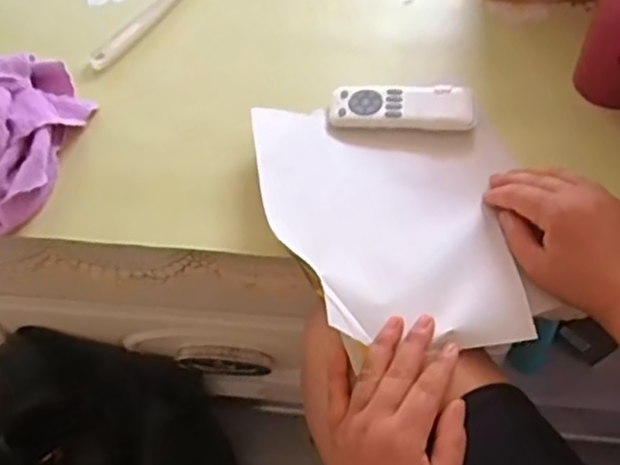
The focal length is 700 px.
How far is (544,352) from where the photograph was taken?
839 millimetres

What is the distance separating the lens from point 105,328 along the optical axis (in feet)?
2.608

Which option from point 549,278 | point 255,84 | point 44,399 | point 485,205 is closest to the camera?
point 549,278

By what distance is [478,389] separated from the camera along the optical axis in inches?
19.16

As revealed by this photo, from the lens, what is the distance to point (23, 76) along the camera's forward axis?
663 millimetres

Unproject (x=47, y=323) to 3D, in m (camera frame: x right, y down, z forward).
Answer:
(-0.296, 0.104, 0.799)

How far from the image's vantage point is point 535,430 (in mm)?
501

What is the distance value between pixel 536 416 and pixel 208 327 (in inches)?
14.95

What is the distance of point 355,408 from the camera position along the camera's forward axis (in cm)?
47.4

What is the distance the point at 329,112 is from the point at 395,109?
0.058 metres

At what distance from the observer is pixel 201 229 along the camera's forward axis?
0.583 metres

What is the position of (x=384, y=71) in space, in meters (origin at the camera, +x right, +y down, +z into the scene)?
(0.072, -0.152, 0.672)

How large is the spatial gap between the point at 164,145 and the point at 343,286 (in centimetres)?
23.5

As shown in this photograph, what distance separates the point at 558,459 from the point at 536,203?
0.187 metres

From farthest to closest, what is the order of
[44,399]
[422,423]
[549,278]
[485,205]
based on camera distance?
1. [44,399]
2. [485,205]
3. [549,278]
4. [422,423]

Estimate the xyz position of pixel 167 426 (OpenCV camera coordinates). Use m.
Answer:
(-0.167, 0.230, 0.823)

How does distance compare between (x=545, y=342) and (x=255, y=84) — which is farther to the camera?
(x=545, y=342)

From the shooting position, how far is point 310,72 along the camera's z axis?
26.82 inches

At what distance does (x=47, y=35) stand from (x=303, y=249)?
0.387 meters

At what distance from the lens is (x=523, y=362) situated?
2.765 ft

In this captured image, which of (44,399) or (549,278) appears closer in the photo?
(549,278)

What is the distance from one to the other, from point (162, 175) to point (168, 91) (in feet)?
0.328

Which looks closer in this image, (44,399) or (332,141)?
(332,141)
